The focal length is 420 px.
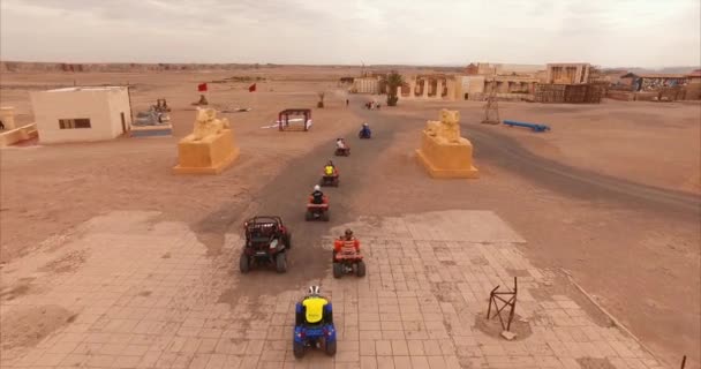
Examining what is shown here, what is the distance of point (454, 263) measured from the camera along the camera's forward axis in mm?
10273

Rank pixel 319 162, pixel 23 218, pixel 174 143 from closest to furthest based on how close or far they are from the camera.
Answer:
pixel 23 218 < pixel 319 162 < pixel 174 143

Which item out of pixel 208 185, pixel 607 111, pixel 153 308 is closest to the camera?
pixel 153 308

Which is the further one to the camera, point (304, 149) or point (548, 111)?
point (548, 111)

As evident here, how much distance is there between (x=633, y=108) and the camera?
149ft

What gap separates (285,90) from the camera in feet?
238

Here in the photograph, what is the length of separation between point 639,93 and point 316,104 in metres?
47.3

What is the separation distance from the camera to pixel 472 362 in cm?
687

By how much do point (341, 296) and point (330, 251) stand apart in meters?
2.18

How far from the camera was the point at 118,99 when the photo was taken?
88.9 feet

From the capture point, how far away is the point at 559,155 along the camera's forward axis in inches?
914

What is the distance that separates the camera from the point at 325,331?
676cm

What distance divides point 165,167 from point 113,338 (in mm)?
12615

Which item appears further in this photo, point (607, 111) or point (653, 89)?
point (653, 89)

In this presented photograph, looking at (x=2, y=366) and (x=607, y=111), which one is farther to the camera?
(x=607, y=111)

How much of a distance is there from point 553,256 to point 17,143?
2977cm

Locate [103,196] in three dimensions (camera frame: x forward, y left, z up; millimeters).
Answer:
(15031, 8950, -438)

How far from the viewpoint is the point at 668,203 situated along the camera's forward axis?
1533 cm

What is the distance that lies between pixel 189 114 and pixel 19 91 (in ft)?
145

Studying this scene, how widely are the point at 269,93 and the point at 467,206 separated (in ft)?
176

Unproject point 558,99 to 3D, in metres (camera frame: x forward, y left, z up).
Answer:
(53.34, -26.73, 10.88)

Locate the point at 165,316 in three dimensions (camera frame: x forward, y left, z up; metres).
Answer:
(8.04, 3.58, -2.56)

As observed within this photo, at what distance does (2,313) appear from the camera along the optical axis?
8.09 meters
